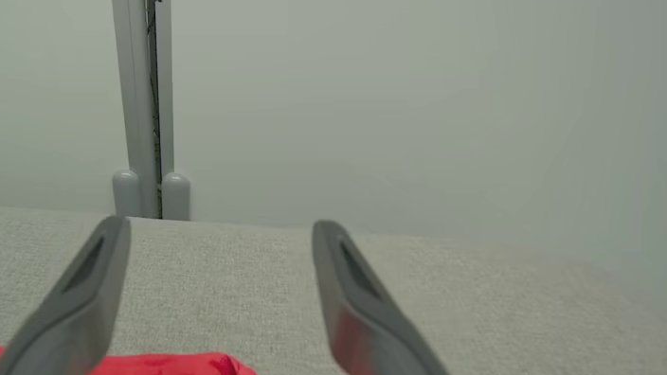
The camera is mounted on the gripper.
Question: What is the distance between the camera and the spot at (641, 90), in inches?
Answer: Depth: 23.8 inches.

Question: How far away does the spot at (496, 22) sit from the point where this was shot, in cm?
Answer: The depth is 54.9 centimetres.

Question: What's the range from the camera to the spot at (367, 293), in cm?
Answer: 8.9 centimetres from the camera.

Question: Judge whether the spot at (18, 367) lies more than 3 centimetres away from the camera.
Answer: Yes

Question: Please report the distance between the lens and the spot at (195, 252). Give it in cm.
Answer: The spot at (195, 252) sits about 31.9 centimetres away.

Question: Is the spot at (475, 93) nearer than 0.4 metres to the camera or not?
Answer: No

